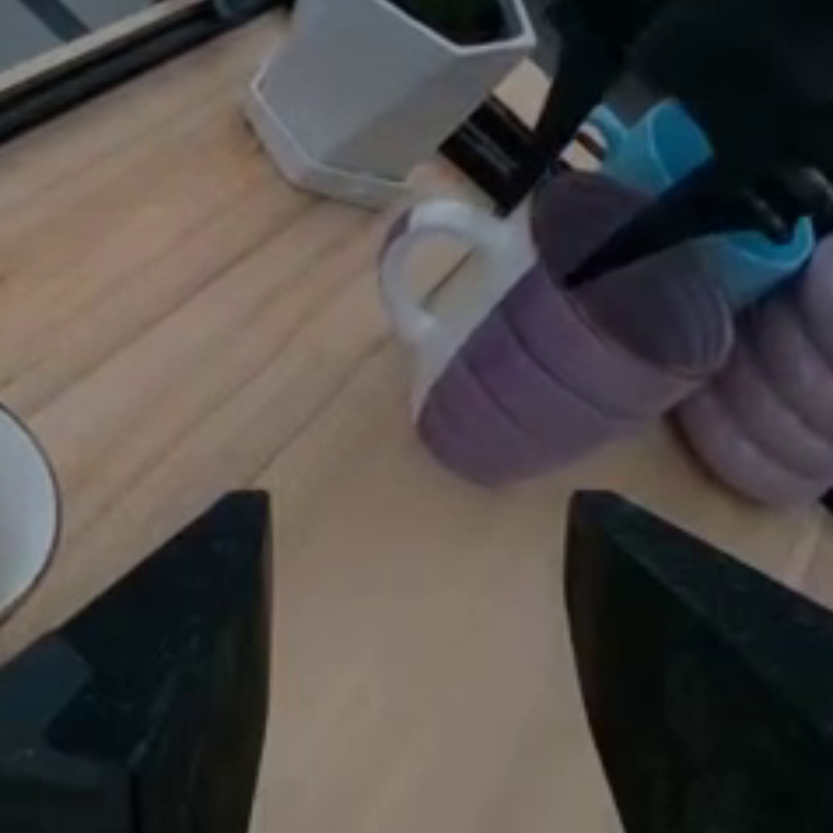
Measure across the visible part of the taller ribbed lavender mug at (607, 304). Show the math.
Physical size: about 10.7 cm
Endpoints: (419, 354), (713, 276)
Size in the image = sqrt((713 - 419)^2 + (354 - 276)^2) = 304 px
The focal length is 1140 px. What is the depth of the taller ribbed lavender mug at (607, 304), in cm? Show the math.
Distance = focal length * physical size / size in the image = 1140 * 10.7 / 304 = 40.1 cm
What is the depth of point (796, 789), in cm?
6.5
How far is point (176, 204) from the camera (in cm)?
65.7
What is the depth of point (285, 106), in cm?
70.1
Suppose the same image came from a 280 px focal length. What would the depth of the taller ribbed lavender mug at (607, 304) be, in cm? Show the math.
Distance = focal length * physical size / size in the image = 280 * 10.7 / 304 = 9.9 cm
